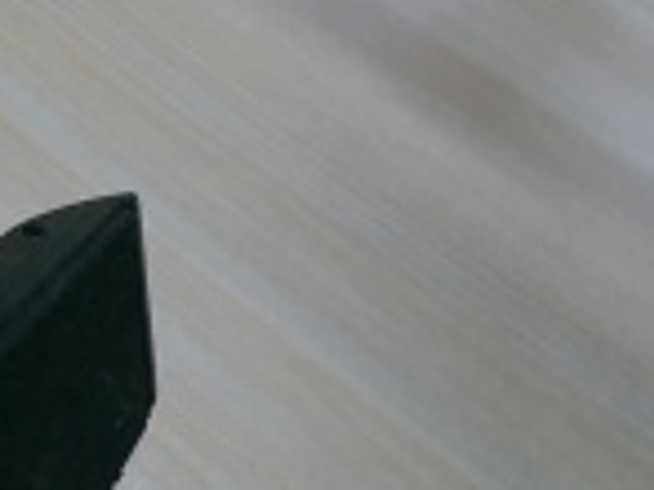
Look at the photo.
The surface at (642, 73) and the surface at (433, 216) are 62 mm apart.
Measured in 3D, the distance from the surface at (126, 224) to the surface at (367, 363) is 133 mm.
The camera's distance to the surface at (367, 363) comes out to 221 mm.
